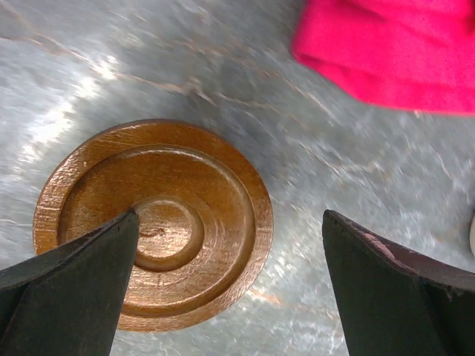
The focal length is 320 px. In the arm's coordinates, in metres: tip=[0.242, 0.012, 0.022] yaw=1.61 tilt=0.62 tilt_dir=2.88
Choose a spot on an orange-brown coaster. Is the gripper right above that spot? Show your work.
Orange-brown coaster: pixel (156, 167)
Going straight down, the gripper lands at: (225, 213)
Error right in the image ≈ -0.031 m
Error up in the image ≈ 0.025 m
Image right, in the arm's axes = (cos(yaw), sin(yaw)) = (cos(1.61), sin(1.61)) = (-0.039, 0.999)
Image up, in the arm's axes = (-sin(yaw), cos(yaw)) = (-0.999, -0.039)
Move = error right × image right + error up × image up = -0.031 × (-0.039, 0.999) + 0.025 × (-0.999, -0.039) = (-0.024, -0.032) m
New position = tip + move = (0.242, 0.012) + (-0.024, -0.032) = (0.218, -0.020) m
Length of the move = √((-0.024)² + (-0.032)²) = 0.040 m
Lined up (within 0.02 m)? 0.040 ≥ 0.02, so no
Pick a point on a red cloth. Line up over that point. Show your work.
Red cloth: pixel (442, 55)
Going straight down, the gripper lands at: (225, 213)
Error right in the image ≈ 0.108 m
Error up in the image ≈ 0.073 m
Image right, in the arm's axes = (cos(yaw), sin(yaw)) = (cos(1.61), sin(1.61)) = (-0.039, 0.999)
Image up, in the arm's axes = (-sin(yaw), cos(yaw)) = (-0.999, -0.039)
Move = error right × image right + error up × image up = 0.108 × (-0.039, 0.999) + 0.073 × (-0.999, -0.039) = (-0.077, 0.105) m
New position = tip + move = (0.242, 0.012) + (-0.077, 0.105) = (0.165, 0.117) m
Length of the move = √((-0.077)² + 0.105²) = 0.130 m
Lined up to begin with (within 0.02 m)? 0.130 ≥ 0.02, so no
